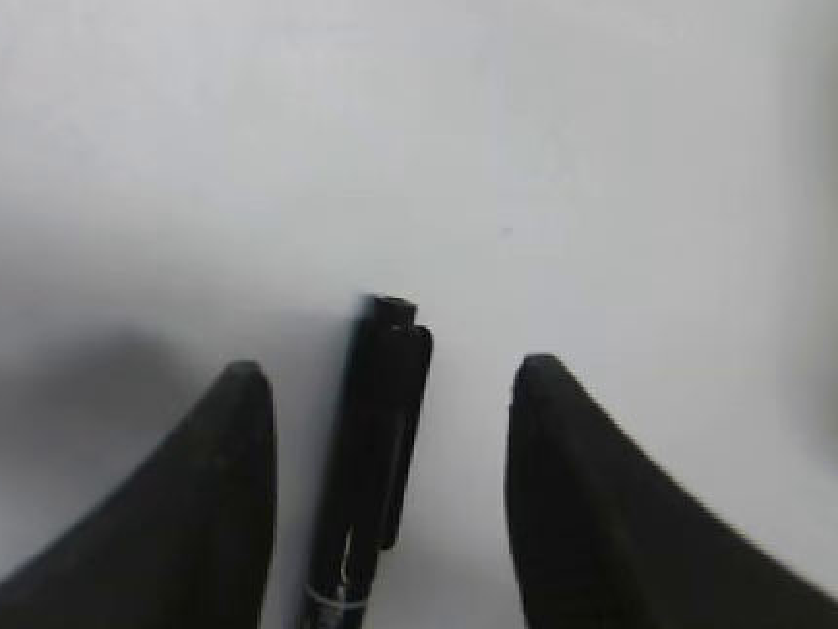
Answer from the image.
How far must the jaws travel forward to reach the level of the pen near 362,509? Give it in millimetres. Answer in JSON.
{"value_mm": 22}

